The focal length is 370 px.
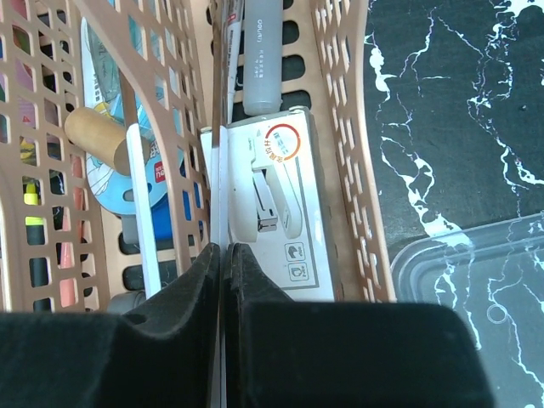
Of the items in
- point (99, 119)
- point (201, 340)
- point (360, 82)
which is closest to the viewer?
point (201, 340)

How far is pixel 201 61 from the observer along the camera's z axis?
9.45 inches

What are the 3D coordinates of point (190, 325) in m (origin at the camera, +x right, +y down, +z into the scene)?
(-0.016, 0.023, 0.070)

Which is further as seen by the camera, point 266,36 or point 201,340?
point 266,36

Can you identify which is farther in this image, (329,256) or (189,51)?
(189,51)

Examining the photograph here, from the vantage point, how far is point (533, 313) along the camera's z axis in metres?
0.217

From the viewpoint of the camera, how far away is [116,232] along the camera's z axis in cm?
23.5

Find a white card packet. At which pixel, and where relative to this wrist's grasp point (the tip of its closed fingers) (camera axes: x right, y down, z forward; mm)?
[276, 204], offset (21, -18, 30)

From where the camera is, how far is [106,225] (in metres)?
0.235

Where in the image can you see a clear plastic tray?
(506, 289)

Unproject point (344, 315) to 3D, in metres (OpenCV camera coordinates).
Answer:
(0.007, 0.010, 0.034)

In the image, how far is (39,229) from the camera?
19.6cm

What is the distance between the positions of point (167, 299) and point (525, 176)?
224 mm

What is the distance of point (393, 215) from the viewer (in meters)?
0.228

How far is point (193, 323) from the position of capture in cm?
7.3

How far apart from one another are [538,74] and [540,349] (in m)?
0.159

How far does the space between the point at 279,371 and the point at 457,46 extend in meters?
0.256

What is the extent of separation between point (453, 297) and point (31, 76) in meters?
0.281

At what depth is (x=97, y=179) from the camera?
8.68 inches
